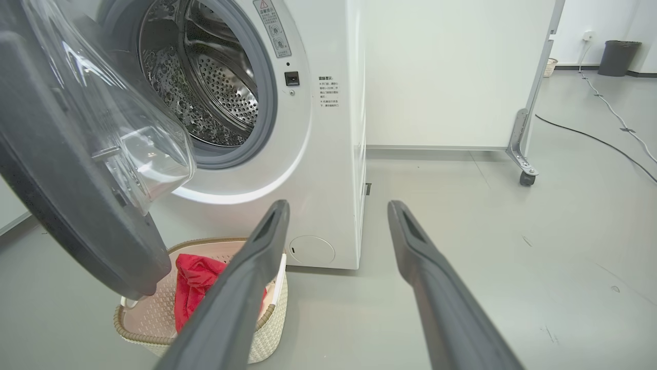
### If I'm looking through this camera, how far away is the spot at pixel (525, 43)? (in millimeters)
~778mm

### Given the spot at pixel (354, 331) and the spot at pixel (598, 22), return the one farther from the camera.
The spot at pixel (598, 22)

### In this picture, how far from the camera is the spot at pixel (574, 21)? (in millimeters)
~2152mm

### If you stretched a string from the spot at pixel (442, 40) straight to the spot at pixel (574, 21), how long would it be? (in millimeters)
~2495mm

### Which of the spot at pixel (282, 57) and the spot at pixel (442, 40) is at the front, depth-wise?
The spot at pixel (282, 57)

### the depth at the spot at pixel (339, 121)? (in millimeters)
~402mm

### For the log: distance between the spot at pixel (354, 331) and the spot at pixel (339, 121)? (in millimeters)
~417mm

